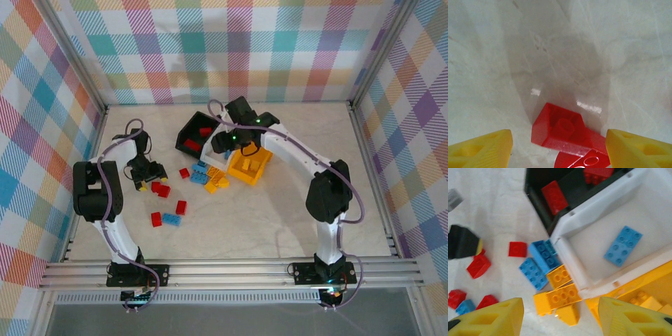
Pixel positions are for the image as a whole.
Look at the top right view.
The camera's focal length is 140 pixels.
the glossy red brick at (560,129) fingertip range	0.7 cm.
